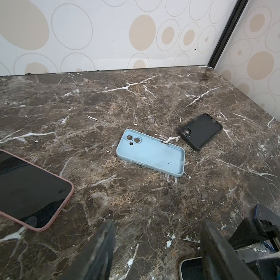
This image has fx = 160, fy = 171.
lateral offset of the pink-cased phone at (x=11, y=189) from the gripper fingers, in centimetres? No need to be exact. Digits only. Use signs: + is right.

-22

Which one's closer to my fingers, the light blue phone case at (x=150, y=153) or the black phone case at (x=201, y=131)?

light blue phone case

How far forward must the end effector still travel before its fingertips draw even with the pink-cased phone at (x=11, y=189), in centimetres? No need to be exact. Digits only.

12

